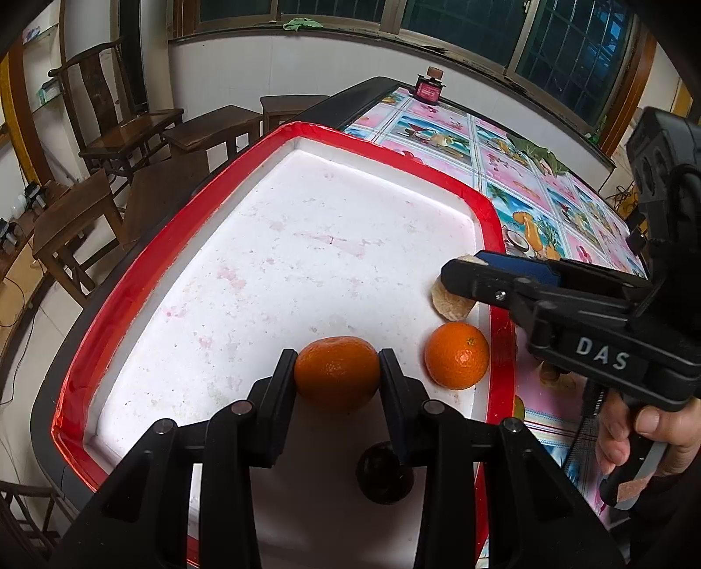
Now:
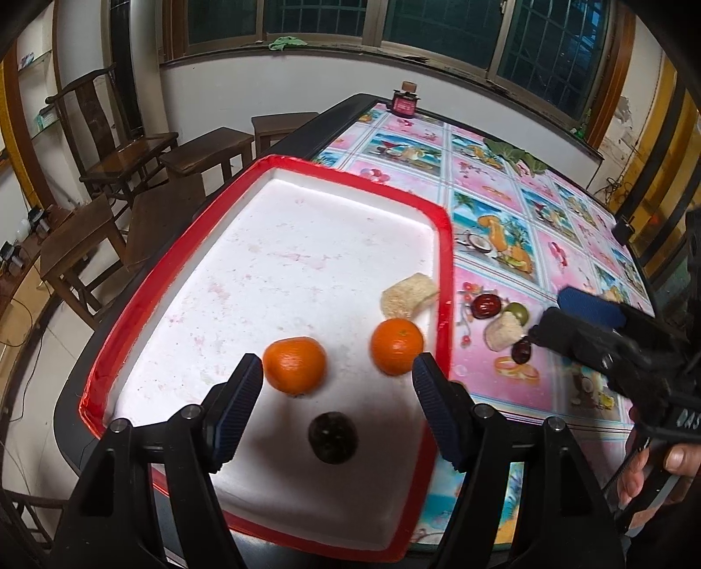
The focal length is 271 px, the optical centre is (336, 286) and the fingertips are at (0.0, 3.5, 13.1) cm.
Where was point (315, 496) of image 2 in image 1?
[353, 536]
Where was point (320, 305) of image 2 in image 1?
[362, 301]
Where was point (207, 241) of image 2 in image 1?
[217, 214]
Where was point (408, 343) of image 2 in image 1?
[476, 354]
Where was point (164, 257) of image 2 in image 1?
[162, 231]
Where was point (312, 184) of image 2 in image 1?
[342, 159]
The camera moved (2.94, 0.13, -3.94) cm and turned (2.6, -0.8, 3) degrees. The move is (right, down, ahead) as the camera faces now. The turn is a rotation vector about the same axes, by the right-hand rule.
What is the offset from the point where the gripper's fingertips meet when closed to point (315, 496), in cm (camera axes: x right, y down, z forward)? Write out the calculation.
In image 1: (353, 536)
Lens distortion: too large to triangulate
Depth ≈ 12.0 cm
Right of the camera ≈ -1.2 cm
Down from the camera ≈ 12.0 cm
Offset = (right, down, depth) − fingertips = (-1.2, 12.0, 12.0) − (0.0, 3.5, 13.1) = (-1.2, 8.5, -1.1) cm
Would closing now pinch that exact spot? no
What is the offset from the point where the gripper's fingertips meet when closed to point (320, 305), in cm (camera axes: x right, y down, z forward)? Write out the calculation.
In image 1: (362, 301)
Lens distortion: small
Without the rotation = (362, 301) rotated by (-2.6, 0.8, -3) degrees = (367, 312)
Parallax in x = 367 − 320 = 47 px
Pixels from centre = 367 − 336 = 31 px
Depth = (focal length × move right − pixels from centre × move ahead) / parallax = (271 × 2.94 − 31 × (-3.94)) / 47 = (796.74 − (-122.14)) / 47 = 918.88 / 47 = 19.6 cm
Right of the camera = (x − centre x) × depth / focal length = (320 − 336) × 19.6 / 271 = -1.2 cm
Down from the camera = (y − centre y) × depth / focal length = (305 − 286) × 19.6 / 271 = 1.4 cm
Offset = (right, down, depth) − fingertips = (-1.2, 1.4, 19.6) − (0.0, 3.5, 13.1) = (-1.2, -2.1, 6.5) cm
Would closing now pinch that exact spot? no
